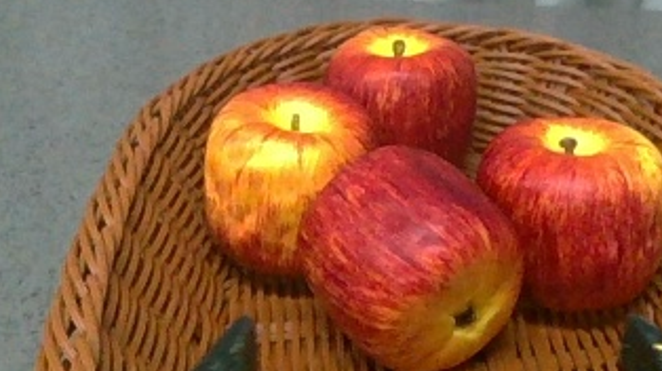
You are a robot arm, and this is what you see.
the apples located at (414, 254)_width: 7.3cm
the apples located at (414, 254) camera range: 25.5cm
